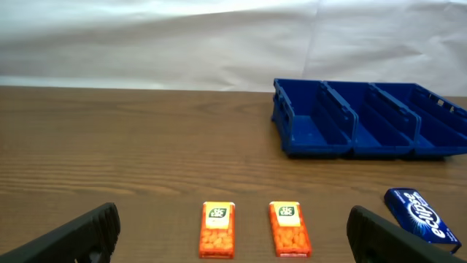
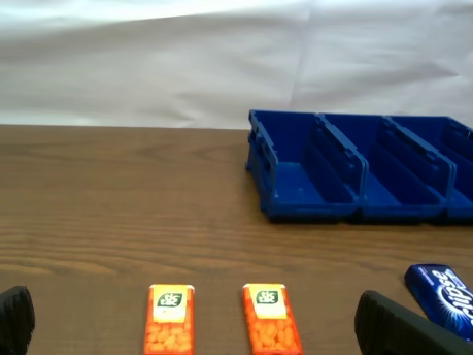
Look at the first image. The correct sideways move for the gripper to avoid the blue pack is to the left.
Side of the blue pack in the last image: right.
